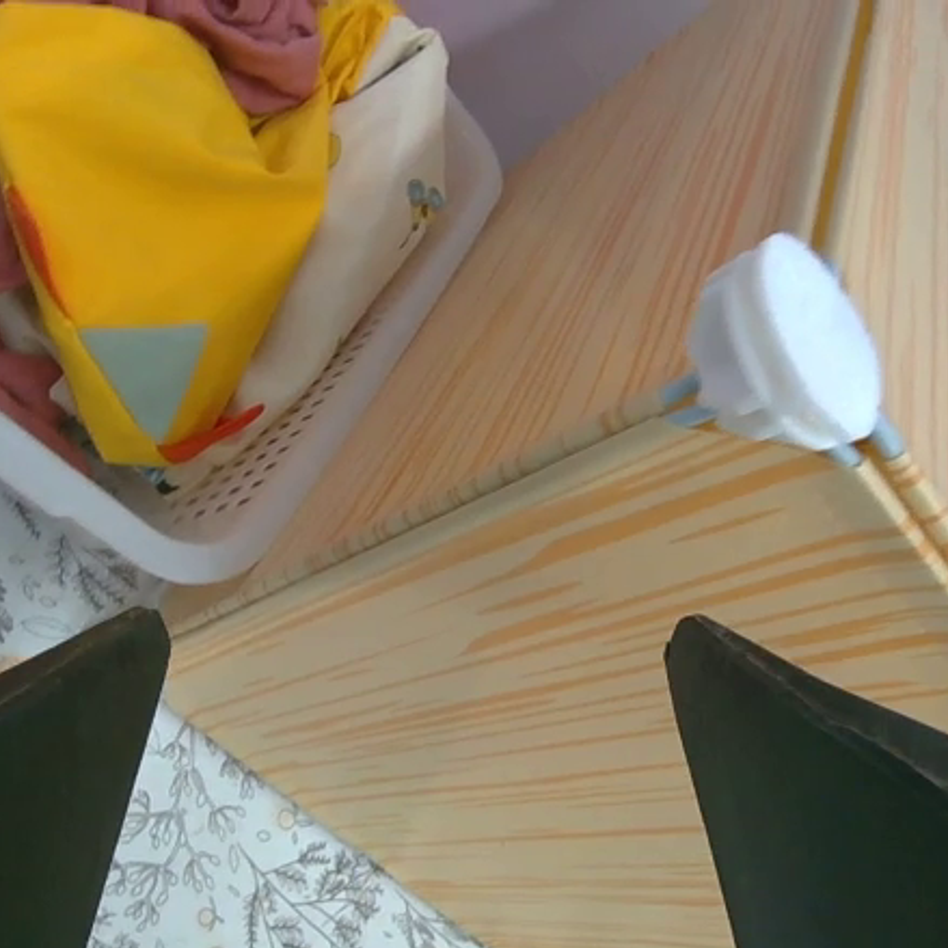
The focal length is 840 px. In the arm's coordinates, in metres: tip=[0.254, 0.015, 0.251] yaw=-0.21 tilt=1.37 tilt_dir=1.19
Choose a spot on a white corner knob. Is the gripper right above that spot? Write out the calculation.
White corner knob: pixel (784, 357)
Where the gripper would land: (20, 782)
Gap right in the image ~ 0.023 m
Gap up in the image ~ 0.032 m
Image right, in the arm's axes = (cos(yaw), sin(yaw)) = (cos(-0.21), sin(-0.21)) = (0.978, -0.208)
Image up, in the arm's axes = (-sin(yaw), cos(yaw)) = (0.208, 0.978)
Move = gap right * image right + gap up * image up = 0.023 * (0.978, -0.208) + 0.032 * (0.208, 0.978) = (0.029, 0.027) m
New position = tip + move = (0.254, 0.015) + (0.029, 0.027) = (0.283, 0.042) m
Length of the move = sqrt(0.029**2 + 0.027**2) = 0.040 m
Lined up (within 0.02 m)? 0.040 >= 0.02, so no
